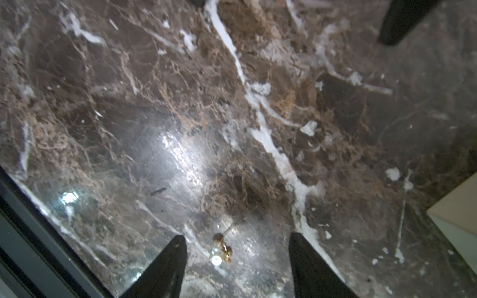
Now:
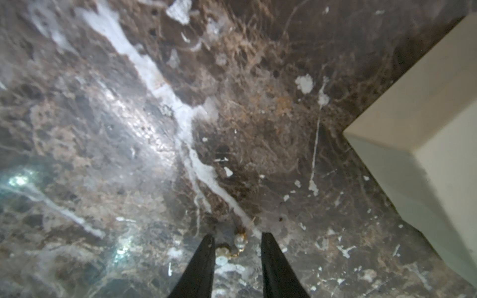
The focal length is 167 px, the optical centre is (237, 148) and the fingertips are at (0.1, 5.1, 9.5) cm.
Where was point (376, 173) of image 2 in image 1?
[463, 251]
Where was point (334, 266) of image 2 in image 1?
out of view
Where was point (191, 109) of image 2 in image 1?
[307, 187]
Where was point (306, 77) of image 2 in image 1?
[394, 169]
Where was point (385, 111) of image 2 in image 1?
[466, 200]
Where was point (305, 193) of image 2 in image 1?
[392, 259]
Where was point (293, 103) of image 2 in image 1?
[383, 187]
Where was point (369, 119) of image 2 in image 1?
[451, 204]
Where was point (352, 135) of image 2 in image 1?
[435, 215]
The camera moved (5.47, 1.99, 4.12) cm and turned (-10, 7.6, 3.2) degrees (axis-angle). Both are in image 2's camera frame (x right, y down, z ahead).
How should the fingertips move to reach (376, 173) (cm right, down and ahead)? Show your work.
Match in image 1: (463, 251)
Lens distortion: small
Without the rotation = (463, 251) rotated by (10, -7.6, -3.2) degrees = (400, 194)
Parallax in x = 400 - 376 = 24 px
Pixels from centre = 400 - 237 = 163 px
Depth = (focal length * move right - pixels from centre * move ahead) / parallax = (167 * 5.47 - 163 * 4.12) / 24 = (913.49 - 671.56) / 24 = 241.93 / 24 = 10.1 cm
Right of the camera = (x - centre x) * depth / focal length = (376 - 237) * 10.1 / 167 = 8.4 cm
Down from the camera = (y - centre y) * depth / focal length = (173 - 148) * 10.1 / 167 = 1.5 cm
Offset = (right, down, depth) - fingertips = (8.4, 1.5, 10.1) - (0.1, 5.1, 9.5) = (8.3, -3.6, 0.6) cm
Would the fingertips close on that exact spot? no
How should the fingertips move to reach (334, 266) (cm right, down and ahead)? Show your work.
Match in image 1: out of view, so can't triangulate
Estimated depth ≈ 12.2 cm
Right of the camera ≈ 7.1 cm
Down from the camera ≈ 8.1 cm
Offset = (right, down, depth) - fingertips = (7.1, 8.1, 12.2) - (0.1, 5.1, 9.5) = (7.0, 3.0, 2.7) cm
Would the fingertips close on that exact spot? no
